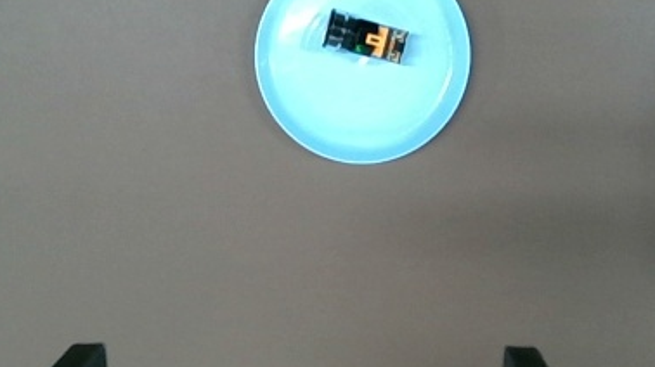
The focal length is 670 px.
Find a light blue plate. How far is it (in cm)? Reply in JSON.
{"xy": [359, 109], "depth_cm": 59.5}
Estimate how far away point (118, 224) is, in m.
0.623
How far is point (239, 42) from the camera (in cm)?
60.0
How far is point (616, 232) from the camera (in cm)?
60.7
